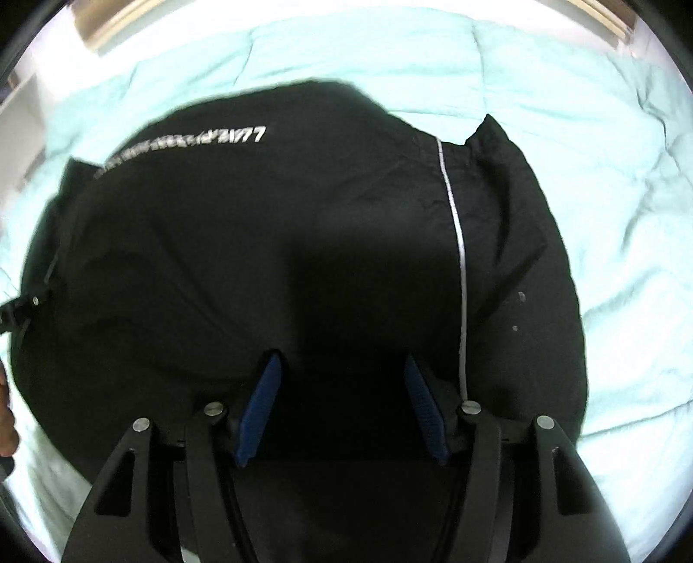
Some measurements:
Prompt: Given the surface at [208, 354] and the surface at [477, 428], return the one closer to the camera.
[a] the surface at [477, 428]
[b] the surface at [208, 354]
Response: a

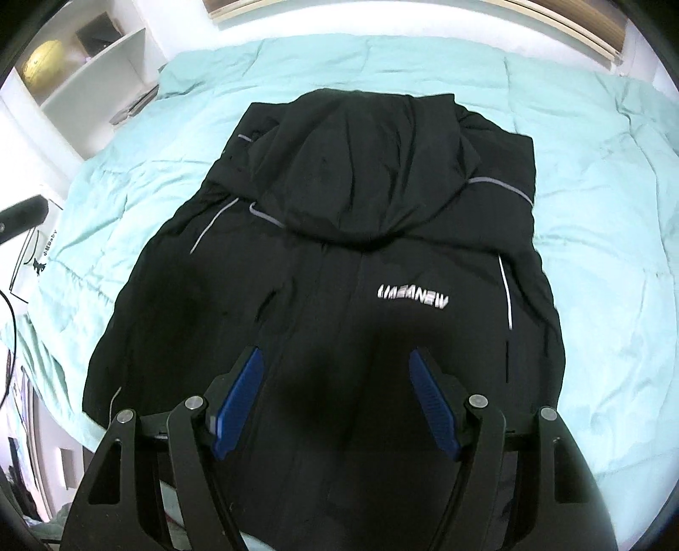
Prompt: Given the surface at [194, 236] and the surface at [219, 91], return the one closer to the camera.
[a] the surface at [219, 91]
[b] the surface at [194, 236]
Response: b

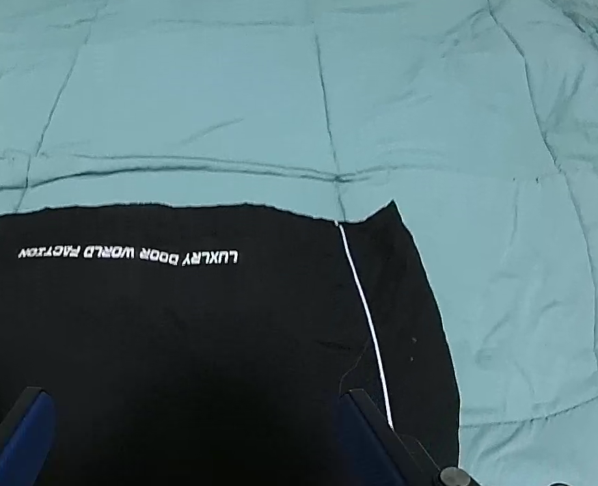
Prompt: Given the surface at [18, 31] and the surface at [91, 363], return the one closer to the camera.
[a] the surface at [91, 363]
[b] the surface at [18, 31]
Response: a

